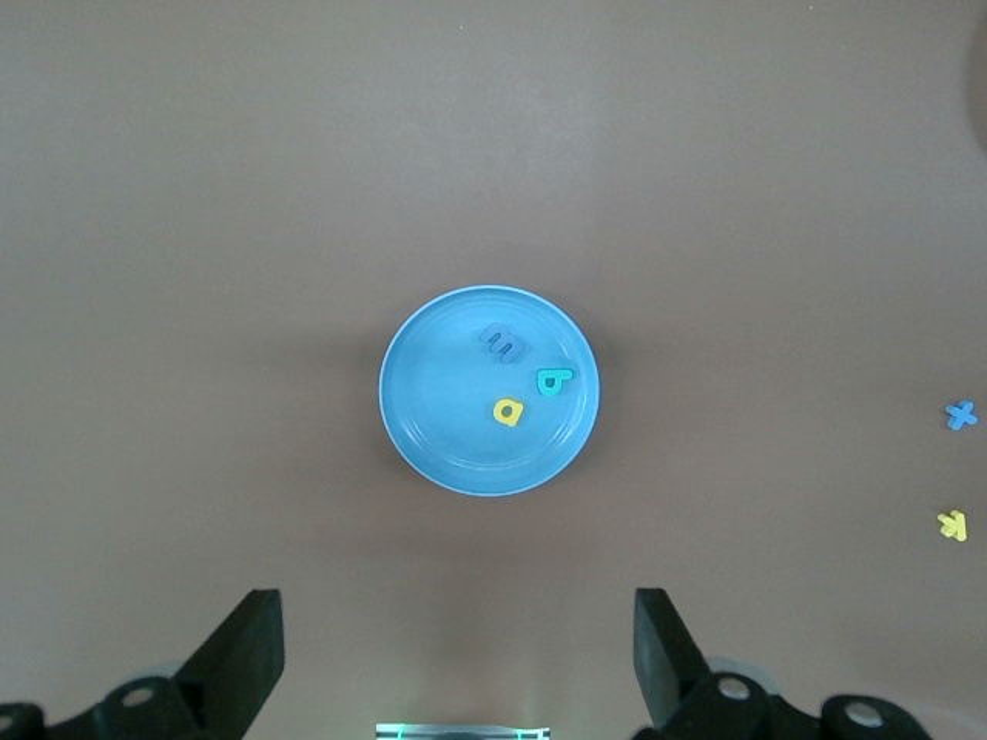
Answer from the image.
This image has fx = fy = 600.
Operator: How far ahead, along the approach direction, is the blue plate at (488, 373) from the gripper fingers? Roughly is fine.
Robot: Close to 39cm.
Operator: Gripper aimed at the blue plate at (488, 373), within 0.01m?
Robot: No
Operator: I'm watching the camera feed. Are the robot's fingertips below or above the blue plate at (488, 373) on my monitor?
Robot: The robot's fingertips appear below the blue plate at (488, 373) in the photo.
